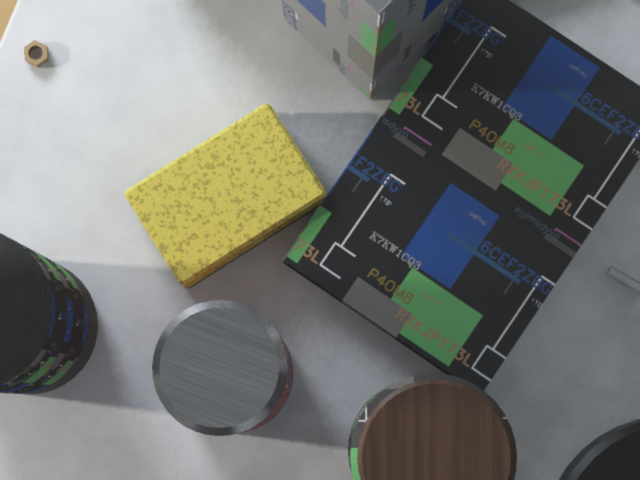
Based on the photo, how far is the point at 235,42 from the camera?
0.936 meters

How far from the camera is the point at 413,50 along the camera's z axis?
36.09 inches

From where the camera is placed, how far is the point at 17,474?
35.87 inches

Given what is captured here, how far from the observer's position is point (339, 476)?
0.909 meters

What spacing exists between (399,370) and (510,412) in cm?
6.6

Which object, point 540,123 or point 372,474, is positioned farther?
point 540,123

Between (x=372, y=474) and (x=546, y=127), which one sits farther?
(x=546, y=127)

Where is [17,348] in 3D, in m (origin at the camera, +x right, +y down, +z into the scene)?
(-0.134, 0.048, 0.727)

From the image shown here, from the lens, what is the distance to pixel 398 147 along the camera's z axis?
2.971ft

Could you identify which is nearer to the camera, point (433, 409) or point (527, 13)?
point (433, 409)

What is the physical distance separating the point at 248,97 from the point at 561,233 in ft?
0.631

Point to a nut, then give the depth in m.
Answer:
[32, 47], 0.932 m

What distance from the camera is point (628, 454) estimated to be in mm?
875

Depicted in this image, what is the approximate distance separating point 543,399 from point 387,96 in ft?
0.628

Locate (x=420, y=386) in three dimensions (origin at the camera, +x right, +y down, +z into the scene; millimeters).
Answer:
(47, 68, 762)

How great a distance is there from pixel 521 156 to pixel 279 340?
193 mm

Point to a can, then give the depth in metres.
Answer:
(222, 368), 0.794 metres

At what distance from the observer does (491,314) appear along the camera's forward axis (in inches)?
35.26

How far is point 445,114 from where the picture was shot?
0.907 metres
